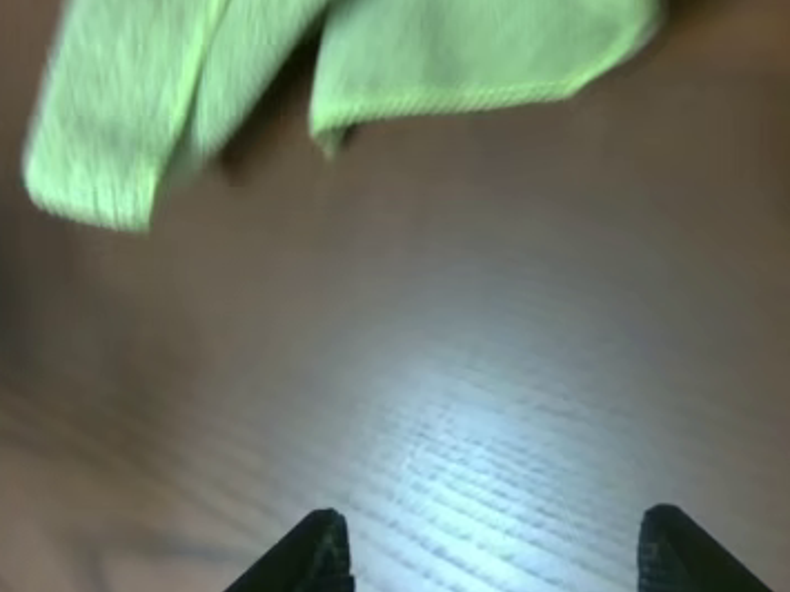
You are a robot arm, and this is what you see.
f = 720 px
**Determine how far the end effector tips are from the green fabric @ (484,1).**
The fingertips are 155 millimetres from the green fabric @ (484,1).

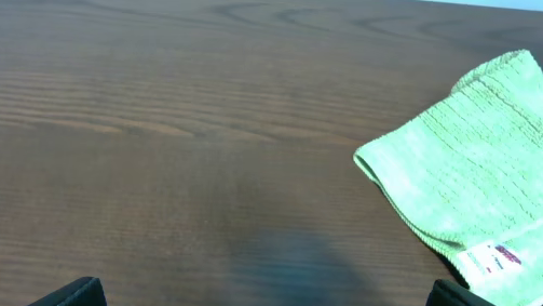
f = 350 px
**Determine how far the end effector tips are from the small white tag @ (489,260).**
The fingertips are 217 millimetres from the small white tag @ (489,260).

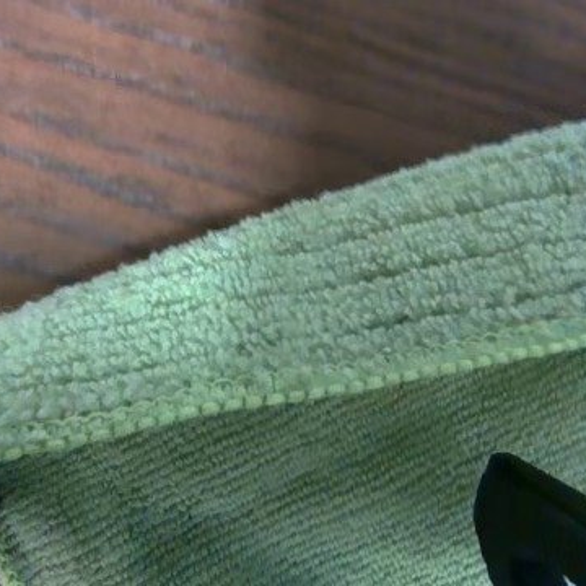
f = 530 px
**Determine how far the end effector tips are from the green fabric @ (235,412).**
The fingertips are 12 millimetres from the green fabric @ (235,412).

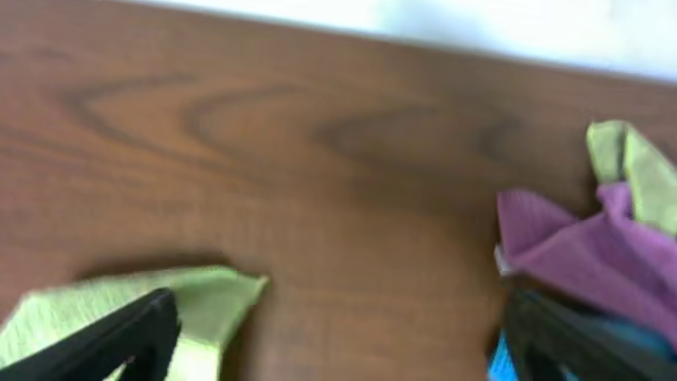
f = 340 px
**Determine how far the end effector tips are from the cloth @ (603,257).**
The fingertips are 232 millimetres from the cloth @ (603,257).

